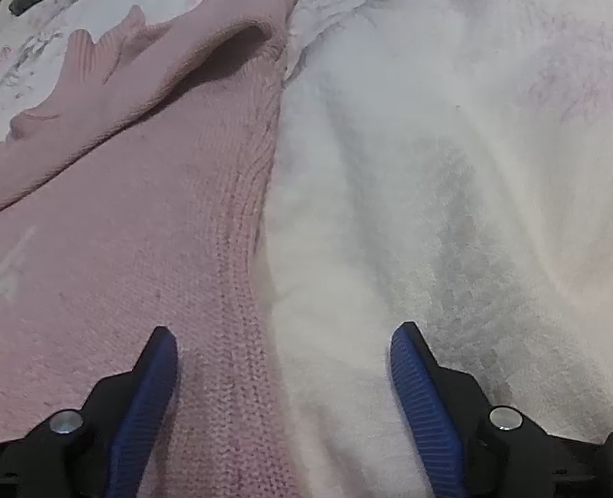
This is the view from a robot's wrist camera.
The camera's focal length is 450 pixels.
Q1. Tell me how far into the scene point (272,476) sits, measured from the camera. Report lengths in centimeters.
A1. 10.2 cm

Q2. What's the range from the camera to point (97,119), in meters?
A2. 0.309 m

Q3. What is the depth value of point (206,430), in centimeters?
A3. 11.3 cm

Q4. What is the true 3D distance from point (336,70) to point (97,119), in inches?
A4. 8.3 in

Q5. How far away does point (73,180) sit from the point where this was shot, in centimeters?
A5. 25.9 cm

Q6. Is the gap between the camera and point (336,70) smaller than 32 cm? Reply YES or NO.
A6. YES

